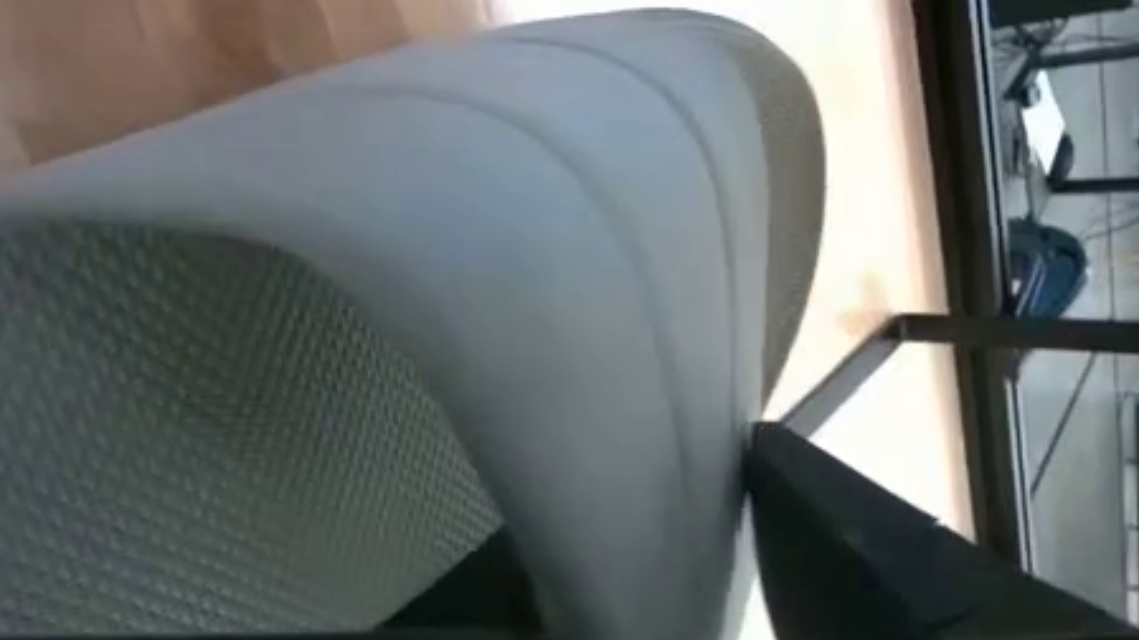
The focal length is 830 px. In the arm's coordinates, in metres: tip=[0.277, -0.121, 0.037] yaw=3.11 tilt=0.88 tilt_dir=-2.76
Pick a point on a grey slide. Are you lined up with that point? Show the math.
Grey slide: pixel (252, 270)
Spot straight below the gripper: (476, 411)
Error right in the image ≈ -0.047 m
Error up in the image ≈ 0.024 m
Image right, in the arm's axes = (cos(yaw), sin(yaw)) = (cos(3.11), sin(3.11)) = (-1.000, 0.032)
Image up, in the arm's axes = (-sin(yaw), cos(yaw)) = (-0.032, -1.000)
Move = error right × image right + error up × image up = -0.047 × (-1.000, 0.032) + 0.024 × (-0.032, -1.000) = (0.046, -0.026) m
Target = tip + move = (0.277, -0.121) + (0.046, -0.026) = (0.323, -0.147) m
Distance to move = √(0.046² + (-0.026)²) = 0.053 m
Lined up (within 0.02 m)? 0.053 ≥ 0.02, so no
